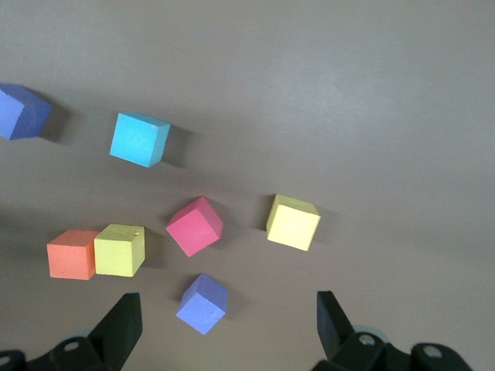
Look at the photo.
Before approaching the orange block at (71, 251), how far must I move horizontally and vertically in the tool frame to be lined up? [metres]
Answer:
0.266 to the left; 0.077 down
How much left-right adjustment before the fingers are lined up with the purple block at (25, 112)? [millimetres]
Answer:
297 to the left
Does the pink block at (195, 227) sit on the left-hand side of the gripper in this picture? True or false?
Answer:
true
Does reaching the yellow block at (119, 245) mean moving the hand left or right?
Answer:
left
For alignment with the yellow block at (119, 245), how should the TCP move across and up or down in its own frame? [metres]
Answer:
0.186 to the left; 0.064 down
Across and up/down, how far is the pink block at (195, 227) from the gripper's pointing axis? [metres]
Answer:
0.067 to the left; 0.034 down
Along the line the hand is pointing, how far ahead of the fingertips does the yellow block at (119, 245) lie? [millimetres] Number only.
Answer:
290
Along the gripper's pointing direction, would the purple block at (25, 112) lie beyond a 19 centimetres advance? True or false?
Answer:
true
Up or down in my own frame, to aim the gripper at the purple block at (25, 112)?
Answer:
up
